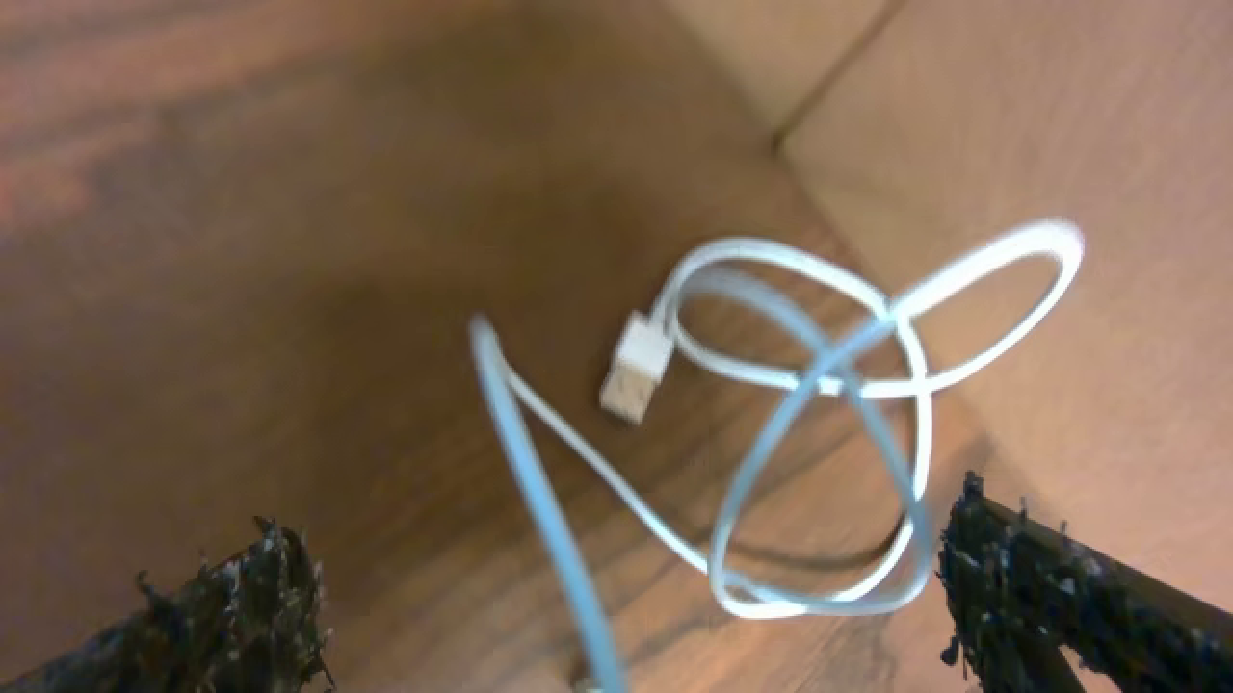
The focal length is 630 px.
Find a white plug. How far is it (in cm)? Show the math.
Position in the image: (644, 347)
Opposite edges: (617, 414), (654, 326)
Span in pixels = √((654 - 617)² + (414 - 326)²) = 95 px
Physical span ≈ 2.6 cm
Distance from the camera = focal length × physical span / span in pixels = 630 × 2.6 / 95 = 17.2 cm
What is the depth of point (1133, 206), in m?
0.14
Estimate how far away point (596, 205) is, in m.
0.18
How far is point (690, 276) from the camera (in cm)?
18.3
